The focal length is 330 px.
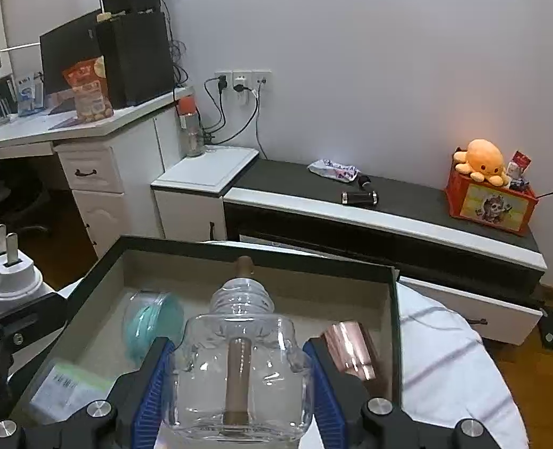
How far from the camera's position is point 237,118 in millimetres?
1351

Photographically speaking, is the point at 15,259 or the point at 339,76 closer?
the point at 15,259

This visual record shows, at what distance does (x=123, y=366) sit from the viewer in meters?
0.245

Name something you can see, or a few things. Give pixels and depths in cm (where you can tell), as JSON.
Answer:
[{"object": "copper-pink case", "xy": [352, 350], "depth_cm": 21.8}, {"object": "dark-rimmed box", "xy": [395, 305], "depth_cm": 24.6}, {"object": "striped white cloth", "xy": [445, 368], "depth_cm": 24.2}, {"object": "teal round case", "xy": [149, 321], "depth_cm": 23.1}, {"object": "clear glass bottle", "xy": [240, 379]}]

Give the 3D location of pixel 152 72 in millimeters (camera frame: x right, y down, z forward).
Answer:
(-463, -612, 1127)

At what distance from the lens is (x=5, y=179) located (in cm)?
133.5

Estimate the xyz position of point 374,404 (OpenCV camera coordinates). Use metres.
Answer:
(0.026, 0.044, 0.072)

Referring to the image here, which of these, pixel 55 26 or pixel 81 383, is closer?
pixel 81 383

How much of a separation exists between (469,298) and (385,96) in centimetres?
76.2

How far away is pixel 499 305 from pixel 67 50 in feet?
6.765

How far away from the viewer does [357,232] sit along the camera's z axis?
1.025 meters

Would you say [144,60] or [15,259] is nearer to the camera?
[15,259]

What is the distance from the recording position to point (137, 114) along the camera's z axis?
1046 mm

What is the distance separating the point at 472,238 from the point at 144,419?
3.626 ft

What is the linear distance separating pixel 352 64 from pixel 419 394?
114.3 cm

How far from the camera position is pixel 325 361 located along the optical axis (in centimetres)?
9.7

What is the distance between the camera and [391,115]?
45.18 inches

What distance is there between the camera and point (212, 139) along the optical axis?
56.62 inches
